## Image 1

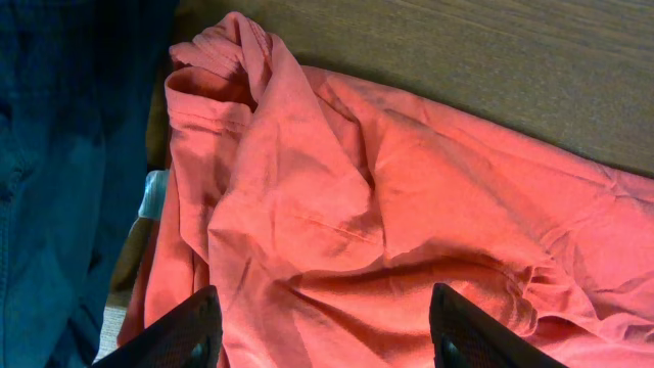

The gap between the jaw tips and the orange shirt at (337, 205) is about 5 inches.
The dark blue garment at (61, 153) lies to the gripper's left.
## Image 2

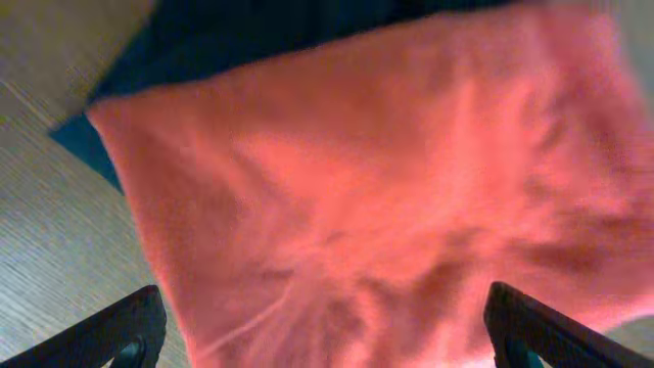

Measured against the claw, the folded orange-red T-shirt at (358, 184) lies right.
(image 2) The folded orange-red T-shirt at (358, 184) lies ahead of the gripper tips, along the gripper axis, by 5 inches.
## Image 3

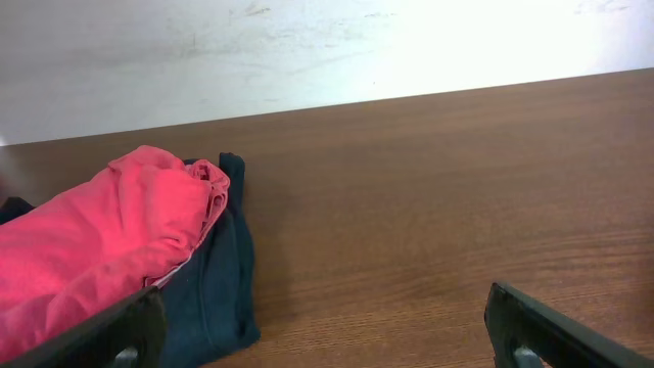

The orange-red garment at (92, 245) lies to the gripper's left.
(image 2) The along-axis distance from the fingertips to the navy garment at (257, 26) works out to 6 inches.
